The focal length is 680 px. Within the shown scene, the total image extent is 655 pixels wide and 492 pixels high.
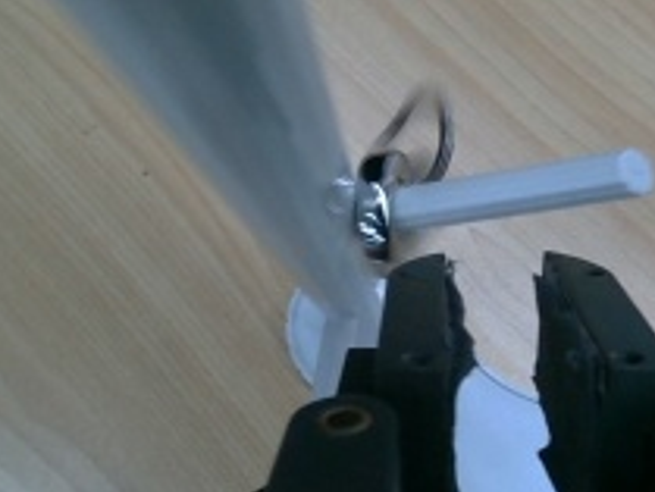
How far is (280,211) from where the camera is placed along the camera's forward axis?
0.107 metres

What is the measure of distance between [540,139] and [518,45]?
4.3 cm

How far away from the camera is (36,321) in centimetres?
28.1

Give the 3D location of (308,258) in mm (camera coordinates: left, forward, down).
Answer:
(3, 115, 2)

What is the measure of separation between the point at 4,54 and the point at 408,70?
17.2cm

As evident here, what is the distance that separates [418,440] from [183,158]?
23.5 centimetres

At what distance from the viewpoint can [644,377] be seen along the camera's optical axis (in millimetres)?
69

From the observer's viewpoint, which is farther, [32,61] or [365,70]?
[32,61]

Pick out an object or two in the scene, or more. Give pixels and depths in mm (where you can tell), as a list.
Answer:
- small metal ring [408, 145]
- post [199, 70]
- white side peg [512, 189]: 103 mm

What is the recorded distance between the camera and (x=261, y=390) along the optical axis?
0.259 m

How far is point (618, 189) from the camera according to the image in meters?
0.093

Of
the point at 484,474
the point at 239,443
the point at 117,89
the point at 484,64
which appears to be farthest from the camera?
the point at 117,89

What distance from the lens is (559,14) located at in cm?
28.1

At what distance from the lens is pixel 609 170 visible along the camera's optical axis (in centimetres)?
9.3

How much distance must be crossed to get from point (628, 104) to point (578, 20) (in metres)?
0.043

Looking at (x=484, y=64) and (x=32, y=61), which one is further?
(x=32, y=61)

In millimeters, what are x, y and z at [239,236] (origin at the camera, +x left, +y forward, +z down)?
(33, 277, -3)

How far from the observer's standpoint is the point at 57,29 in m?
0.316
